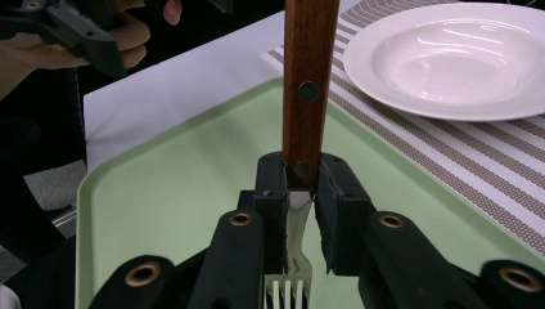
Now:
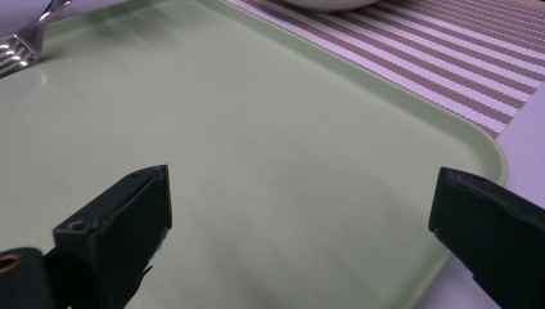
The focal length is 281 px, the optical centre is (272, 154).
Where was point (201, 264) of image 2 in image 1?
out of view
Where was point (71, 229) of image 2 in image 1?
on the gripper
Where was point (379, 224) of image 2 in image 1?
out of view
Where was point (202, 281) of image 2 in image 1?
out of view
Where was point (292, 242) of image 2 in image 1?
out of view
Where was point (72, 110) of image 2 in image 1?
[190, 233]
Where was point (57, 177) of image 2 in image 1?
out of view
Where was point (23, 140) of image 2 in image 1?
hidden
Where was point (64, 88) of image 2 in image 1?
[183, 202]
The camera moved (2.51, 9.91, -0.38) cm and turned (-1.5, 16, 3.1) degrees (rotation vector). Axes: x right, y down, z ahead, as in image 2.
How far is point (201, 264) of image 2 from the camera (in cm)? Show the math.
Match in image 1: out of view, so can't triangulate
Depth by eye ≈ 13.1 cm
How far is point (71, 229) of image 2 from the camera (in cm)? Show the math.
Match in image 1: it moves with the camera, so can't triangulate
Depth by eye ≈ 5.3 cm
